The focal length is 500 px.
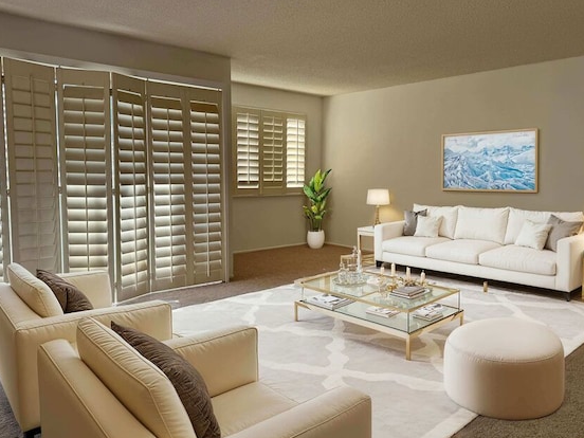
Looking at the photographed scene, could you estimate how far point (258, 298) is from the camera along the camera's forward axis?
16.9ft

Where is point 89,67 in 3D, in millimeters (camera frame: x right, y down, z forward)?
(-1922, -1440, 4769)

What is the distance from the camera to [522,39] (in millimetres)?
4901

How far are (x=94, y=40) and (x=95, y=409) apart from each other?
422 cm

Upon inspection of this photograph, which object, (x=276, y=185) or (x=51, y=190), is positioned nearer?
(x=51, y=190)

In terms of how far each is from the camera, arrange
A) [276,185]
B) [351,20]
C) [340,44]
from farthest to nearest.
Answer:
[276,185], [340,44], [351,20]

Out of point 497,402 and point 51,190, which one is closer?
point 497,402

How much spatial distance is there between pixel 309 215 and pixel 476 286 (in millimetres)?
3566

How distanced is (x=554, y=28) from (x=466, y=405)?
3.57 meters

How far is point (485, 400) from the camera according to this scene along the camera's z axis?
2.67 metres

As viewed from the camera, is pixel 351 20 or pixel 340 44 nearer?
pixel 351 20

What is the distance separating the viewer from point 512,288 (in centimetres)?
552

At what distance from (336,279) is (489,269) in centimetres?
197

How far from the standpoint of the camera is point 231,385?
2.23 m

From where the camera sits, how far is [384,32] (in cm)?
468

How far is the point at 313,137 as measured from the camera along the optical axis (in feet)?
28.9

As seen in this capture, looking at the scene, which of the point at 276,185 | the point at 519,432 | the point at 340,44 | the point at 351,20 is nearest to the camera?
the point at 519,432

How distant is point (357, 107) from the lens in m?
8.18

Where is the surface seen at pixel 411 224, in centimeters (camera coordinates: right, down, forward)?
(159, 8, 662)

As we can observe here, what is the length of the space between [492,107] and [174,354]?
231 inches

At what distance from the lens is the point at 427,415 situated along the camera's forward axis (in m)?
2.69

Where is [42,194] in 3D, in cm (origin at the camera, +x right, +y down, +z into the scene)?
(-223, -22, 449)

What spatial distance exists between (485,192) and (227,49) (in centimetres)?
373
